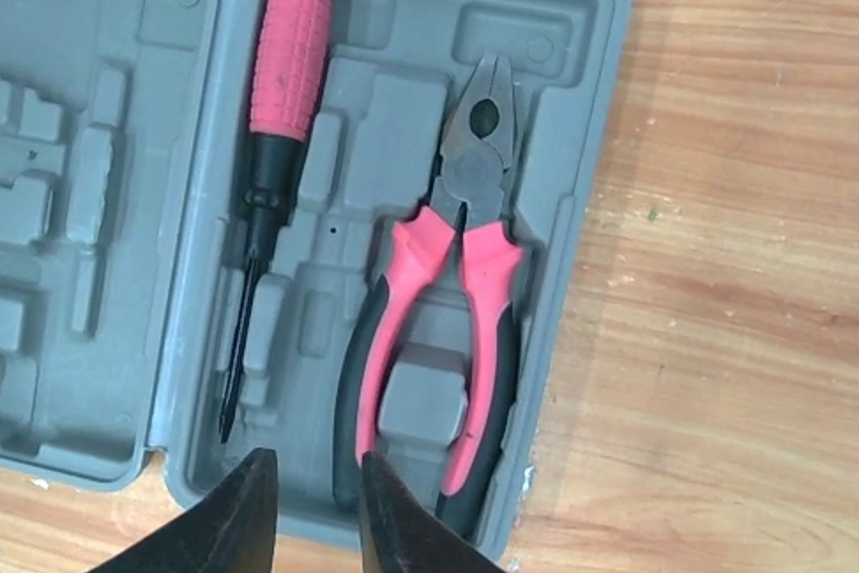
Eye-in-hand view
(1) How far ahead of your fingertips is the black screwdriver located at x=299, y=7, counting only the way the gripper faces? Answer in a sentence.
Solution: Along the tool axis, the black screwdriver located at x=299, y=7 sits beyond the tool tip by 15.3cm.
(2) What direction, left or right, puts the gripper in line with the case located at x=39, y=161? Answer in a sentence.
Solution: The case located at x=39, y=161 lies to the gripper's left.
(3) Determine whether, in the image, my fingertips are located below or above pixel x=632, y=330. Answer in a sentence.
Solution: In the image, the fingertips are below pixel x=632, y=330.
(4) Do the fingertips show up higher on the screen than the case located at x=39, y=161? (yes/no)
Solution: No.
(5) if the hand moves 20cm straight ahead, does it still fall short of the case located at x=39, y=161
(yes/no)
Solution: no
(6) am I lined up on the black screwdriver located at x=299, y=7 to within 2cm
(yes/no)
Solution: no
